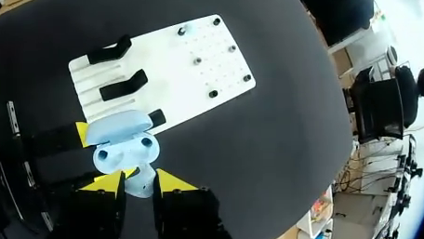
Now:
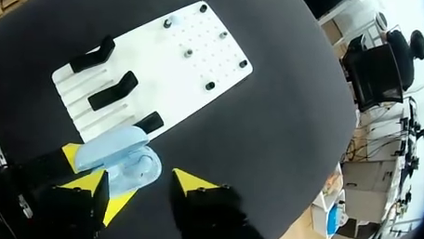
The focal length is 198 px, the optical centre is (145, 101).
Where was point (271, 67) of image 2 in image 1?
[274, 85]
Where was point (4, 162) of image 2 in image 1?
[17, 130]
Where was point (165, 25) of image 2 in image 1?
[180, 32]
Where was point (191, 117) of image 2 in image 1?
[191, 120]
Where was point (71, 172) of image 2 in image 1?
[79, 146]
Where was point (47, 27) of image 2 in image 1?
[70, 19]
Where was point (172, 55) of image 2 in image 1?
[182, 60]
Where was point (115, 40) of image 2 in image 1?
[132, 40]
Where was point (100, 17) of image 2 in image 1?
[121, 16]
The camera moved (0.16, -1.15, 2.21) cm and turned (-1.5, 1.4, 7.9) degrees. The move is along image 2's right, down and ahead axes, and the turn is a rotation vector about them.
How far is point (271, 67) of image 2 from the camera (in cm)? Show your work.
In image 1: (274, 85)
Lens distortion: too large to triangulate
Estimated depth ≈ 32.0 cm
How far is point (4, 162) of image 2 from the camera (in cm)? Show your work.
In image 1: (17, 130)
Lens distortion: too large to triangulate
Estimated depth ≈ 12.1 cm
